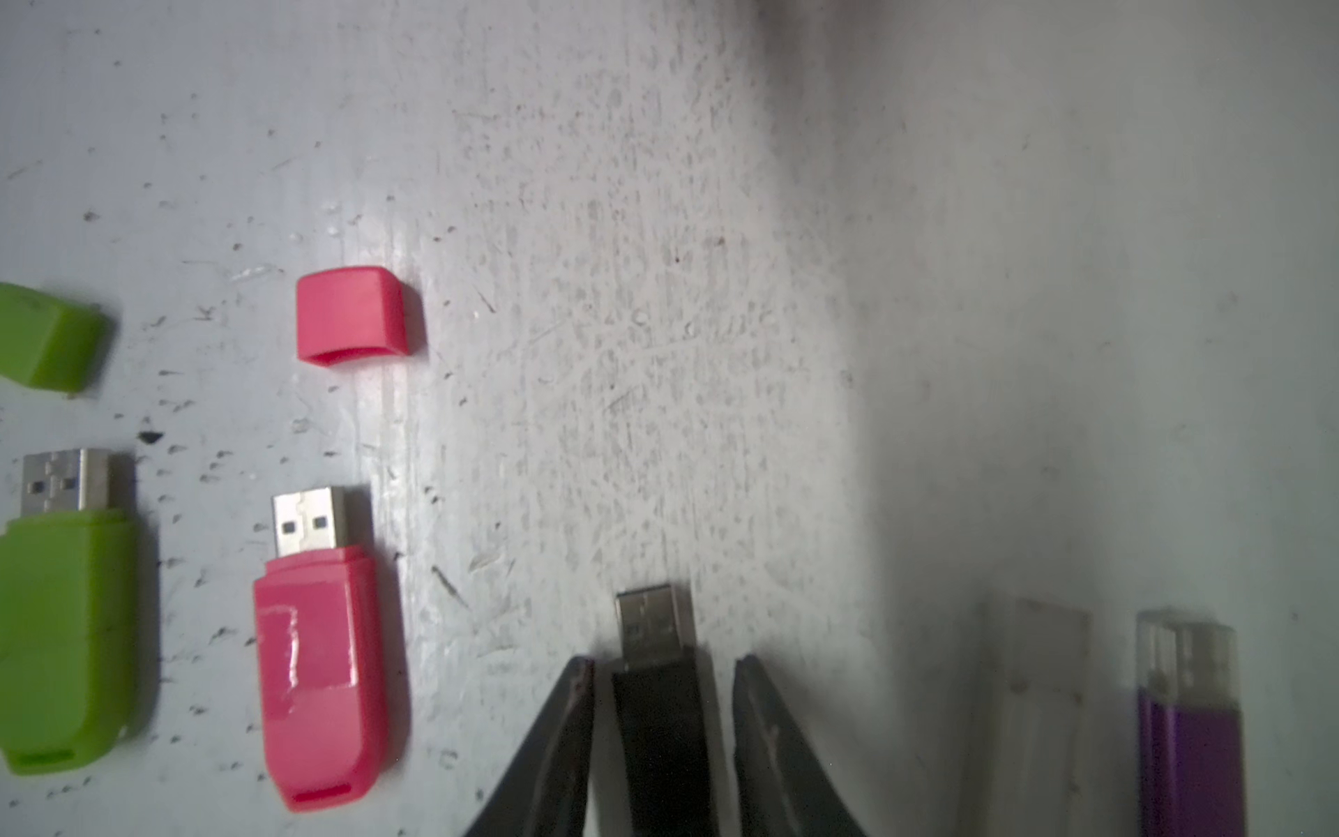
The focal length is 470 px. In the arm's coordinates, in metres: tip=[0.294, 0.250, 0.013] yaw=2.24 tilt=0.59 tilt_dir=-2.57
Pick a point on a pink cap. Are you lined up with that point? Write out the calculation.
Pink cap: pixel (351, 300)
Spot straight below the gripper: (668, 682)
Gap right in the picture ≈ -0.066 m
Gap up in the picture ≈ 0.071 m
Picture right, in the arm's axes = (cos(yaw), sin(yaw)) = (cos(2.24), sin(2.24)) = (-0.620, 0.784)
Picture up, in the arm's axes = (-sin(yaw), cos(yaw)) = (-0.784, -0.620)
Move = gap right × picture right + gap up × picture up = -0.066 × (-0.620, 0.784) + 0.071 × (-0.784, -0.620) = (-0.015, -0.096) m
Target = tip + move = (0.294, 0.250) + (-0.015, -0.096) = (0.279, 0.154) m
Length of the move = √((-0.015)² + (-0.096)²) = 0.097 m
Lined up (within 0.02 m)? 0.097 ≥ 0.02, so no
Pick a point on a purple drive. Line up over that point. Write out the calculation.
Purple drive: pixel (1192, 780)
Spot straight below the gripper: (668, 682)
Gap right in the picture ≈ 0.107 m
Gap up in the picture ≈ -0.017 m
Picture right, in the arm's axes = (cos(yaw), sin(yaw)) = (cos(2.24), sin(2.24)) = (-0.620, 0.784)
Picture up, in the arm's axes = (-sin(yaw), cos(yaw)) = (-0.784, -0.620)
Move = gap right × picture right + gap up × picture up = 0.107 × (-0.620, 0.784) + (-0.017) × (-0.784, -0.620) = (-0.053, 0.094) m
Target = tip + move = (0.294, 0.250) + (-0.053, 0.094) = (0.241, 0.344) m
Length of the move = √((-0.053)² + 0.094²) = 0.108 m
Already lined up (within 0.02 m)? 0.108 ≥ 0.02, so no
